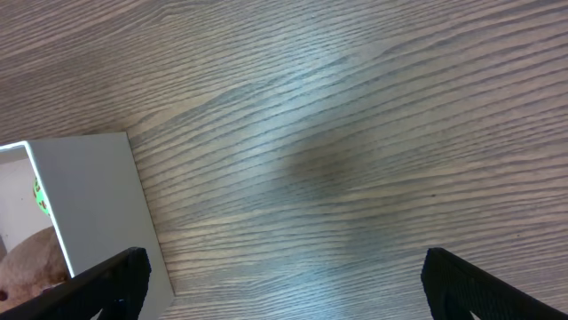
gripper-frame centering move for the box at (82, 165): left: 16 cm, down: 3 cm
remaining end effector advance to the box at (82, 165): 13 cm
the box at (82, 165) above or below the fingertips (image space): above
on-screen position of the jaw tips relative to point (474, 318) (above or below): above
